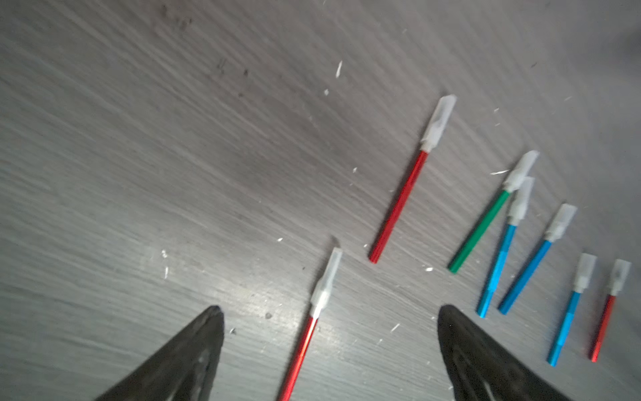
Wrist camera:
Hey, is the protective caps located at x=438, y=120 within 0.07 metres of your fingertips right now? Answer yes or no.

No.

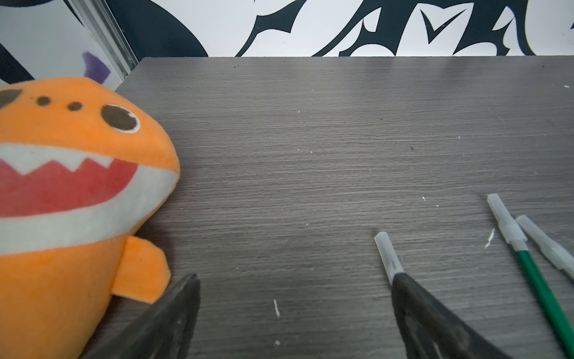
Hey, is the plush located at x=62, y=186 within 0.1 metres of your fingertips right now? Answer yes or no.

No.

